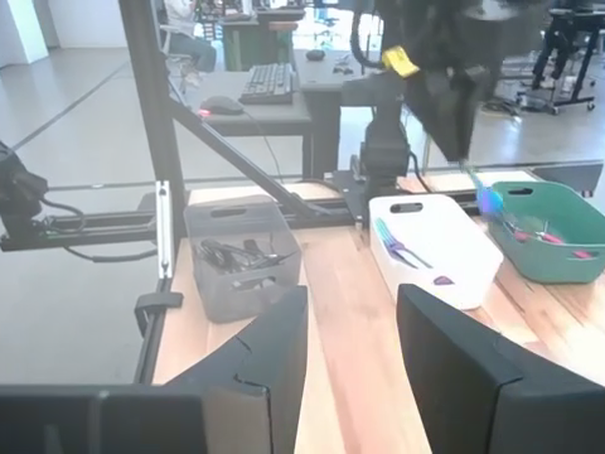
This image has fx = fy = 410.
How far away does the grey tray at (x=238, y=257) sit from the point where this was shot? 0.6 metres
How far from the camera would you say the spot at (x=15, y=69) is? 5.3 metres
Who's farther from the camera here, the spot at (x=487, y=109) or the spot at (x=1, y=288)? The spot at (x=487, y=109)
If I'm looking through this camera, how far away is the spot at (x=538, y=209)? 0.7 metres
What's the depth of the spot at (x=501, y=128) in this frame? 3.8 metres
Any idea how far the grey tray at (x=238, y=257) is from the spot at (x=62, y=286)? 1.6 metres
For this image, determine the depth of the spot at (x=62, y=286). 1.9 metres
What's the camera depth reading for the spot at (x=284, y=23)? 3.6 metres
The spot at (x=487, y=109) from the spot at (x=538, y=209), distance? 4.1 metres
